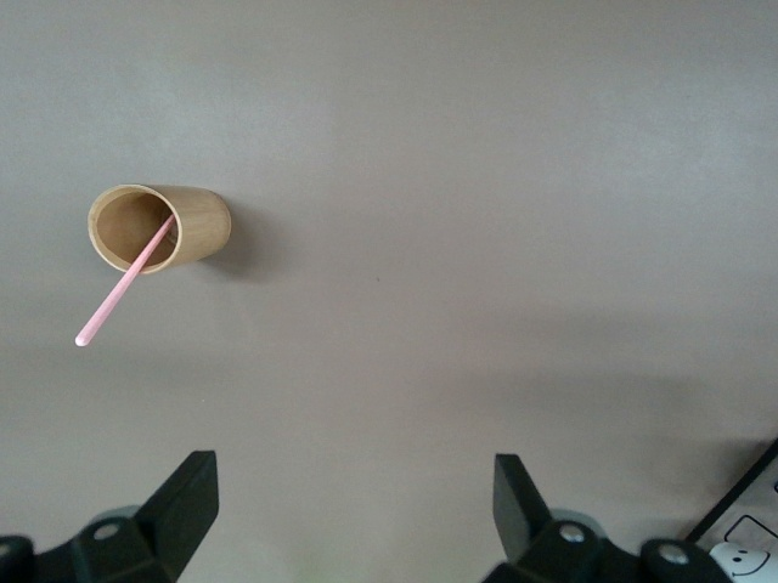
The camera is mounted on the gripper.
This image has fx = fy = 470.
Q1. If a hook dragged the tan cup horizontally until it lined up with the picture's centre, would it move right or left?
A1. right

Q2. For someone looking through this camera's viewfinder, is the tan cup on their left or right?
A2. left

